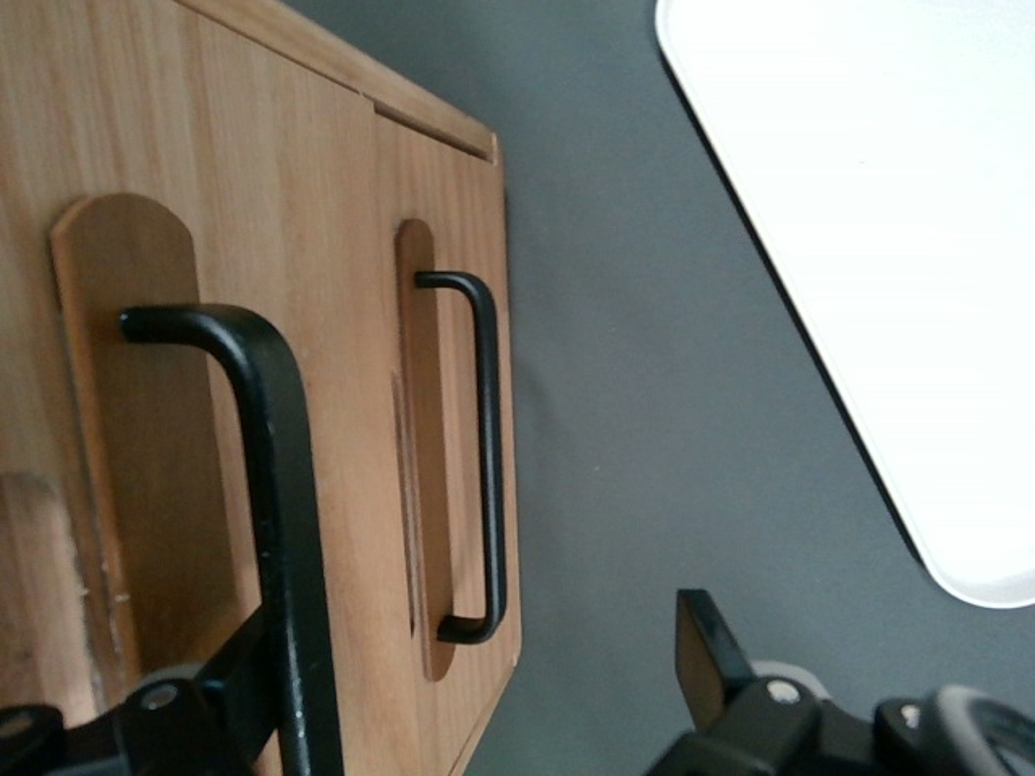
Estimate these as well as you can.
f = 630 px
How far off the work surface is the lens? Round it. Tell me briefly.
It's 38 cm up.

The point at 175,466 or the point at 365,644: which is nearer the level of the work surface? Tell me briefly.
It's the point at 365,644.

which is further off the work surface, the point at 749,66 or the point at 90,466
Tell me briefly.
It's the point at 90,466.

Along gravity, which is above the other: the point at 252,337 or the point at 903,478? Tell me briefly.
It's the point at 252,337.

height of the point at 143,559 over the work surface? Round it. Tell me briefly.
Its height is 29 cm.

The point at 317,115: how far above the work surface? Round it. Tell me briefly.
Its height is 20 cm.

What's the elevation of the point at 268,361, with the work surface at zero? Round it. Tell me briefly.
It's 28 cm up.

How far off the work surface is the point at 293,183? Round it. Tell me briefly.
It's 22 cm up.

